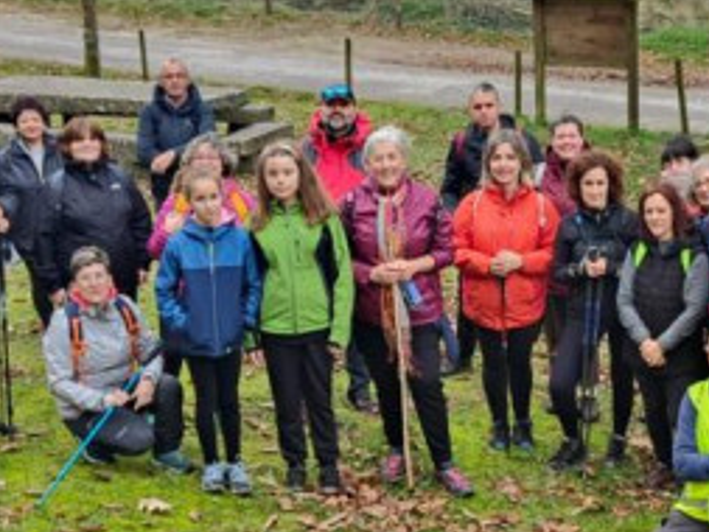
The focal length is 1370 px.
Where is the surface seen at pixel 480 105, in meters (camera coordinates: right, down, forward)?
(0.89, -1.12, 9.56)

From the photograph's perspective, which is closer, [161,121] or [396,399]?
[396,399]

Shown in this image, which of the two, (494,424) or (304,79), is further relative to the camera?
(304,79)

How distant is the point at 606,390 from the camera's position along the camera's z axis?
414 inches

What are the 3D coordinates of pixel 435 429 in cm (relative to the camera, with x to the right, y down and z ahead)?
(48, 96, 794)

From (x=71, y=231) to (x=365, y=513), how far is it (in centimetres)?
260

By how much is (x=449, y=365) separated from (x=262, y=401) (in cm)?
155

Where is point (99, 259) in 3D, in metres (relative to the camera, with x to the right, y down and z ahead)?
(-1.41, -0.03, 7.89)

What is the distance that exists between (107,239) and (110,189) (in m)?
0.31

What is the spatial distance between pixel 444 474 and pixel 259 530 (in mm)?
1246

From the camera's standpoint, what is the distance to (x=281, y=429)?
26.1ft

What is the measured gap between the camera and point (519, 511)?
7.77 meters

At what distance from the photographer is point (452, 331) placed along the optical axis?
10.4 metres

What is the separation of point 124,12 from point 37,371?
77.8 feet

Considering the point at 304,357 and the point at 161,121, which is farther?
the point at 161,121

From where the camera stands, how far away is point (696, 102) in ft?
68.1

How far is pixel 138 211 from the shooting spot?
8.83 meters

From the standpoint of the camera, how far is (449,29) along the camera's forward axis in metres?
29.5

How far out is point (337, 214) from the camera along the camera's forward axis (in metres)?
7.81

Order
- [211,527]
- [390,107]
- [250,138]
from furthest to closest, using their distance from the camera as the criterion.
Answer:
[390,107]
[250,138]
[211,527]

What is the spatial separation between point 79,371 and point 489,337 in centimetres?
242

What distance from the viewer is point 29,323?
11556mm

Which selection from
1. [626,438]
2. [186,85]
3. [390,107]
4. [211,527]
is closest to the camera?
[211,527]
